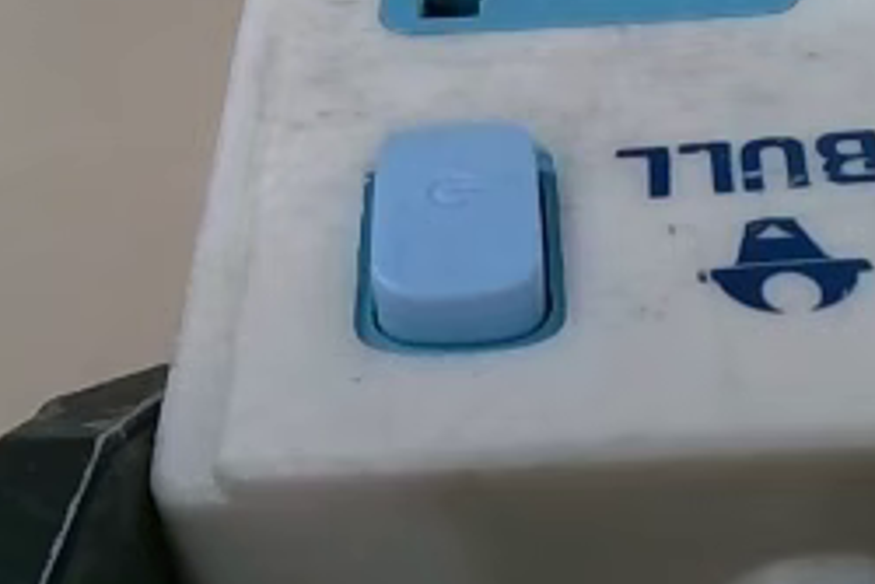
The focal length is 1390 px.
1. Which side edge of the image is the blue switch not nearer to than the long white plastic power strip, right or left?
Right
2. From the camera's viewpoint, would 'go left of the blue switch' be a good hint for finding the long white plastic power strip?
No
